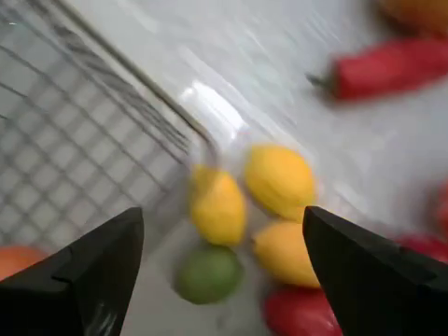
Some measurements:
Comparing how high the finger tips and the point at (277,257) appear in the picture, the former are higher.
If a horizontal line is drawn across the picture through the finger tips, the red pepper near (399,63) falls above it.
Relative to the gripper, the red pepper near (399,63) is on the right.
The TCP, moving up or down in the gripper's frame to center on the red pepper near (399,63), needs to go 5 cm up.
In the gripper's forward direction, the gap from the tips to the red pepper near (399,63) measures 17 cm.
